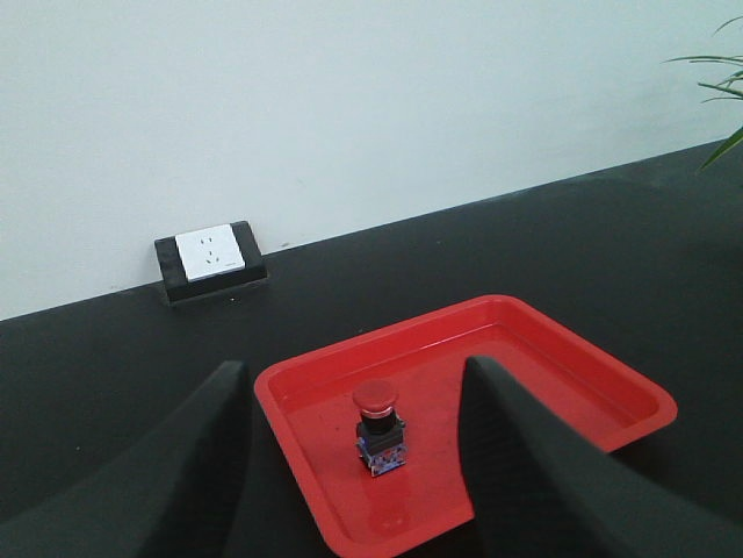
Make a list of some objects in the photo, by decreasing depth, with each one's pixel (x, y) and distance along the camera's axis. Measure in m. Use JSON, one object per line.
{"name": "white power outlet", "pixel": [210, 251], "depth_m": 0.871}
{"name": "red plastic tray", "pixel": [305, 400], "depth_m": 0.600}
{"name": "small bottle with red cap", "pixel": [381, 445], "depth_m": 0.485}

